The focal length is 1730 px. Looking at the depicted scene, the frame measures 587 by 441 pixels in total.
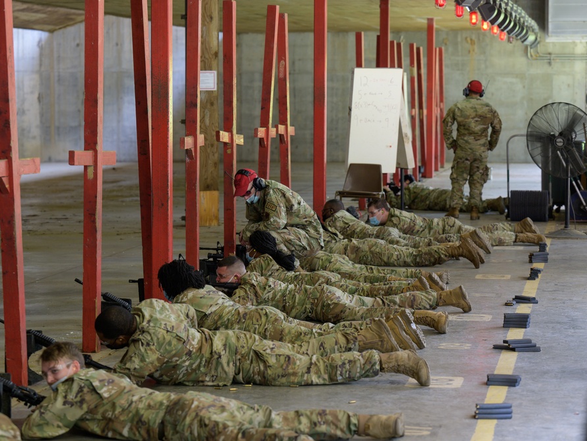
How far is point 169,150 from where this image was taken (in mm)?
13305

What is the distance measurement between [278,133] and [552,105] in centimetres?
348

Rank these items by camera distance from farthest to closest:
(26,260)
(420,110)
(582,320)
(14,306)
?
(420,110), (26,260), (582,320), (14,306)

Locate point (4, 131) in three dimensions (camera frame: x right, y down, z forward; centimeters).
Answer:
(-162, -50, 971)

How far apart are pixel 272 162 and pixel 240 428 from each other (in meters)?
46.1

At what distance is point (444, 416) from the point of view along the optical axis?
901cm

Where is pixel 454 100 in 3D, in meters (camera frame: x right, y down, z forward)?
(4.91, -3.66, 52.77)

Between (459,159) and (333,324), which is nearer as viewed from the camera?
(333,324)

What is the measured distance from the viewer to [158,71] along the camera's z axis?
13.3m

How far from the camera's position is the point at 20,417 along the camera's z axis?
9435mm

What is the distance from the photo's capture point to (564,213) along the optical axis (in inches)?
978

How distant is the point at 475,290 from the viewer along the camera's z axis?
15.6m

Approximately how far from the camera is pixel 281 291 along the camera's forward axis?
40.4ft

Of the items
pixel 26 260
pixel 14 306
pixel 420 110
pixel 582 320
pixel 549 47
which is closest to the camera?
pixel 14 306

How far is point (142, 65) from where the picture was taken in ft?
43.2

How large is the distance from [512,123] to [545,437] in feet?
144

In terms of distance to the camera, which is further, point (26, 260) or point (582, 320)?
point (26, 260)

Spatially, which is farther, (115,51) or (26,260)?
(115,51)

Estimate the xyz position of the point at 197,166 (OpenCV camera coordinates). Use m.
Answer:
(-0.83, -0.47, 14.93)

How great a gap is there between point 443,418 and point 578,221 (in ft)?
51.5

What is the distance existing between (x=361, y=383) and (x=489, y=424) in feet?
4.93

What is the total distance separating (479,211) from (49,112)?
102 ft

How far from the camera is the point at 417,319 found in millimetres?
12414
